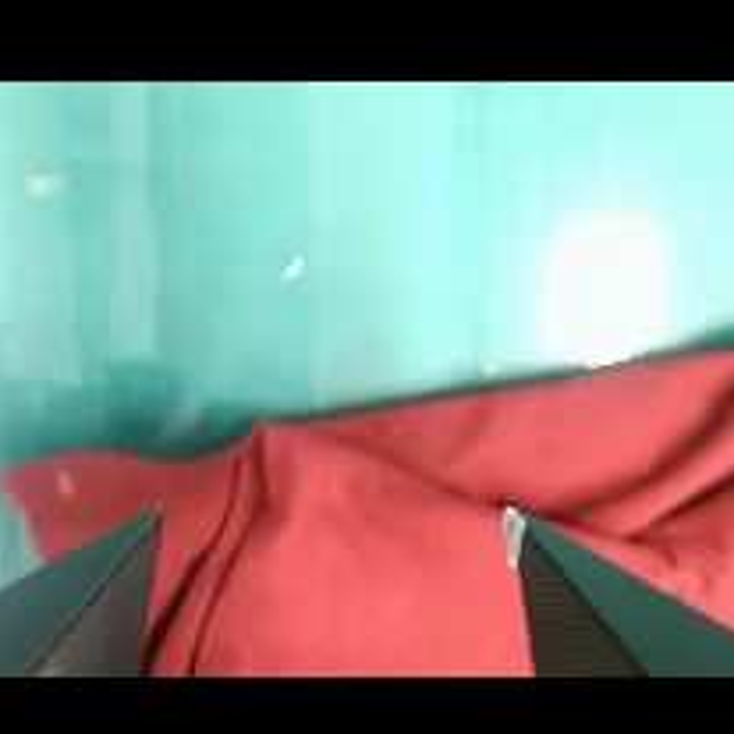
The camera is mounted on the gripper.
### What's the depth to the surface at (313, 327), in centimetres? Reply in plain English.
In camera coordinates, the surface at (313, 327) has a depth of 27.2 centimetres.

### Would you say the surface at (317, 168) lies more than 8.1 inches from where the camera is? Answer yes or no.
Yes.

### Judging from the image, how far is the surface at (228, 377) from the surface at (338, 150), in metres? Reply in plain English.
distance from the surface at (228, 377) to the surface at (338, 150) is roughly 0.079 metres

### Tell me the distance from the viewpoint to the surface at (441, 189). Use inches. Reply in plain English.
The distance between the lens and the surface at (441, 189) is 10.6 inches.

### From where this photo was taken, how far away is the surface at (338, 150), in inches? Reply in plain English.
The estimated depth of the surface at (338, 150) from the camera is 10.3 inches.

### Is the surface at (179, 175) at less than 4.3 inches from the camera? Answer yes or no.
No.

